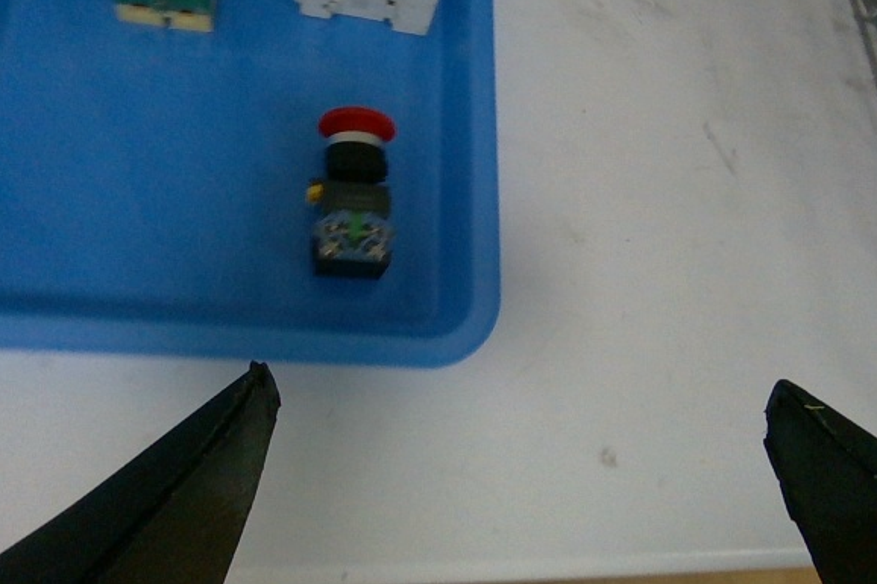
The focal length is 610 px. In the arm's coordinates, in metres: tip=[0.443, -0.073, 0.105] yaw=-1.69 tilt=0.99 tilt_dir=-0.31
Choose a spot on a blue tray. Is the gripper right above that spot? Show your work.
Blue tray: at (126, 210)
Spot straight below the gripper: (352, 469)
Gap right in the picture: about -0.114 m
Gap up in the picture: about 0.107 m
Picture right, in the arm's axes = (cos(yaw), sin(yaw)) = (cos(-1.69), sin(-1.69)) = (-0.119, -0.993)
Picture up, in the arm's axes = (-sin(yaw), cos(yaw)) = (0.993, -0.119)
Move = gap right * picture right + gap up * picture up = -0.114 * (-0.119, -0.993) + 0.107 * (0.993, -0.119) = (0.120, 0.100) m
New position = tip + move = (0.443, -0.073) + (0.120, 0.100) = (0.563, 0.027) m
Distance to move = sqrt(0.120^2 + 0.100^2) = 0.156 m
Lined up (within 0.02 m)? 0.156 >= 0.02, so no
